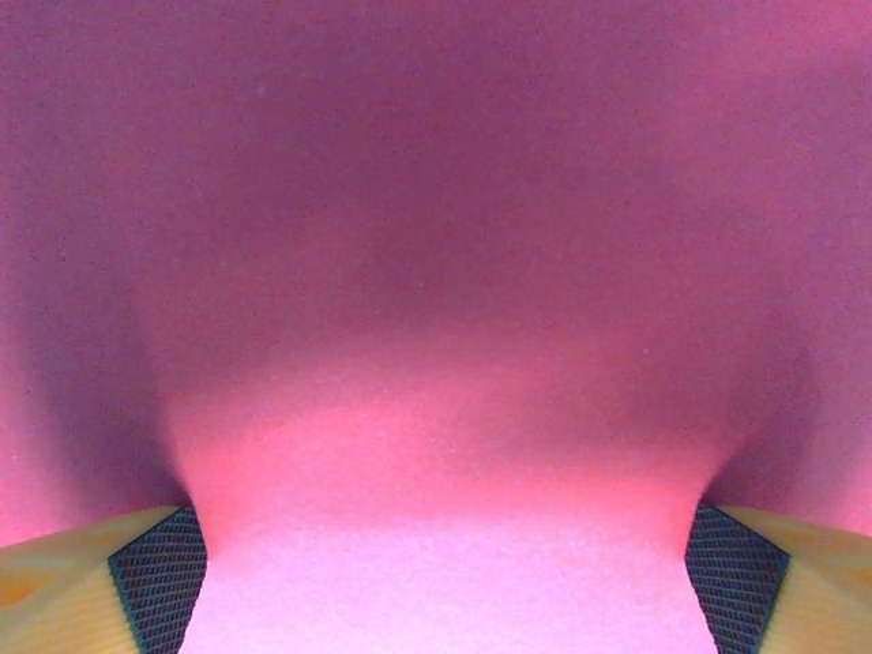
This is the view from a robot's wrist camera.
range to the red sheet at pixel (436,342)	7.6 cm
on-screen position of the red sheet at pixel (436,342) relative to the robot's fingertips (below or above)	above
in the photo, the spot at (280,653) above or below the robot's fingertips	below
